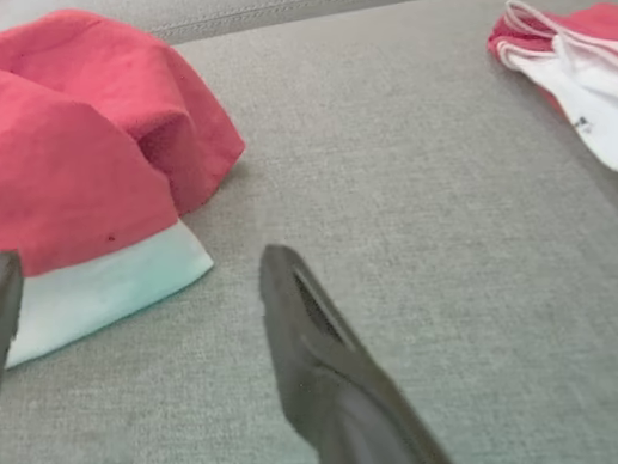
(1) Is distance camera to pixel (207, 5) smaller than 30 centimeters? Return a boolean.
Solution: False
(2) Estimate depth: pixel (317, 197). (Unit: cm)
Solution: Approximately 23.4 centimeters
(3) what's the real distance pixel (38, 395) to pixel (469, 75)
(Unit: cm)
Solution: Approximately 24.0 centimeters
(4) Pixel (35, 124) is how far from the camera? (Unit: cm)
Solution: Approximately 16.5 centimeters
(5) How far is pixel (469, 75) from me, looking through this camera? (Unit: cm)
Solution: Approximately 30.5 centimeters
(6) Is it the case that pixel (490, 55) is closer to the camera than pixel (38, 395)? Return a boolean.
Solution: False
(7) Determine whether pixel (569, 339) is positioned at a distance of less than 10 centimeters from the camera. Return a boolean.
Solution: False
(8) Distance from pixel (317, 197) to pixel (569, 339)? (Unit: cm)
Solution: Approximately 9.1 centimeters
